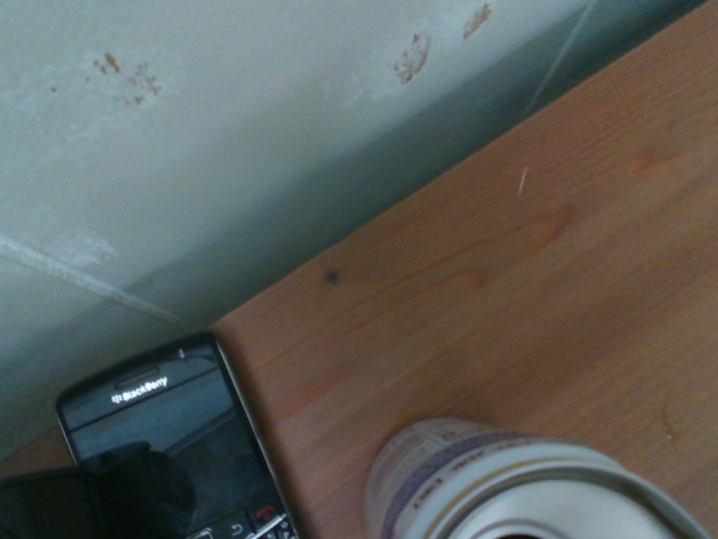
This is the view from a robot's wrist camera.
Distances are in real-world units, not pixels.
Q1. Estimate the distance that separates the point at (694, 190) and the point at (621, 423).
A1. Roughly 8.6 centimetres.

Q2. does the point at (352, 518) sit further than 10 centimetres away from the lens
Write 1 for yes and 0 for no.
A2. 1

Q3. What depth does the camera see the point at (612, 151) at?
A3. Depth: 26.9 centimetres.

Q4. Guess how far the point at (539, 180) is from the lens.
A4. Roughly 26.6 centimetres.

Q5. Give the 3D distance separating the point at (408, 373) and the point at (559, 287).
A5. ~5.9 centimetres

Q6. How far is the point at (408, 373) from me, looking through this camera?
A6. It's 25.2 centimetres away.

